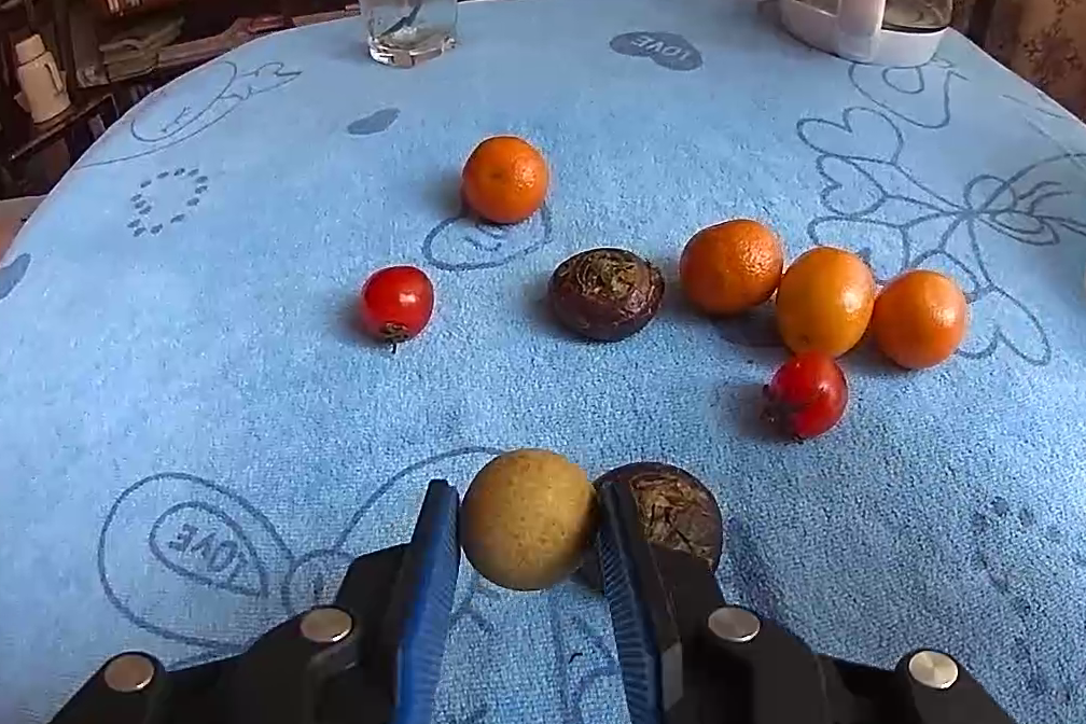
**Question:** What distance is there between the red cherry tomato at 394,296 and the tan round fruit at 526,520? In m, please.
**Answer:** About 0.145 m, straight-line.

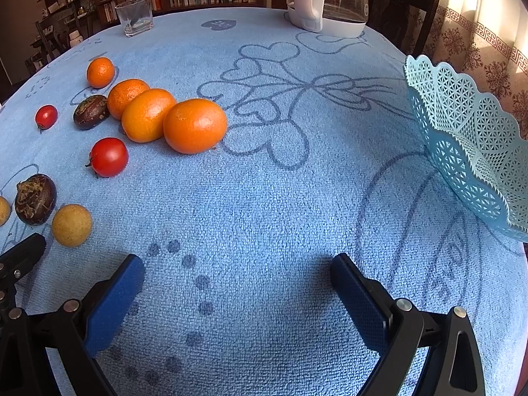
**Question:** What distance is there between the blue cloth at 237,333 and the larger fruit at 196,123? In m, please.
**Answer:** About 0.115 m, straight-line.

